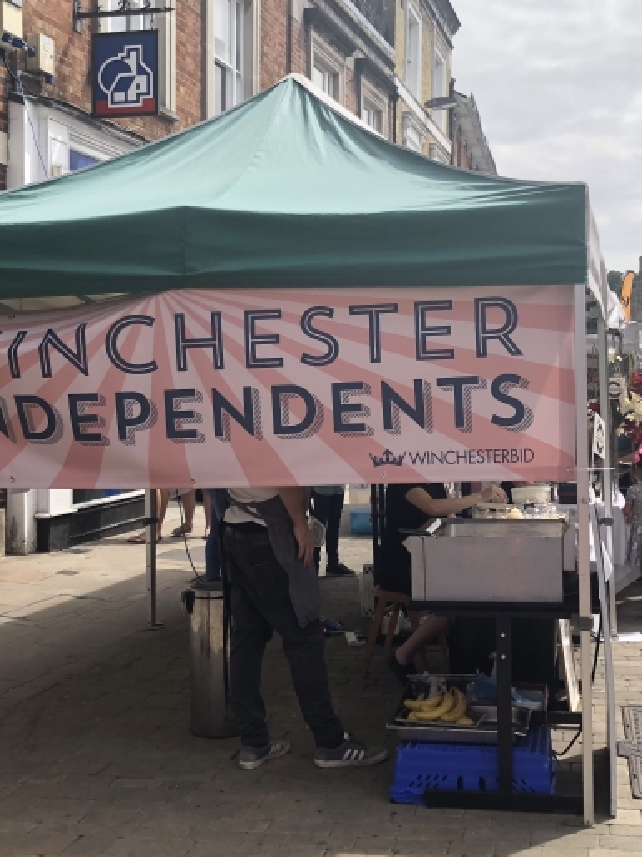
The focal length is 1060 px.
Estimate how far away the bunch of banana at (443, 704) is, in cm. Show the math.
Edge pixels: (404, 701), (467, 707)
True size ≈ 27.7 cm
Size in pixels = √((467 - 404)² + (707 - 701)²) = 63 px
Depth = focal length · true size / size in pixels = 1060 · 27.7 / 63 = 466.1 cm
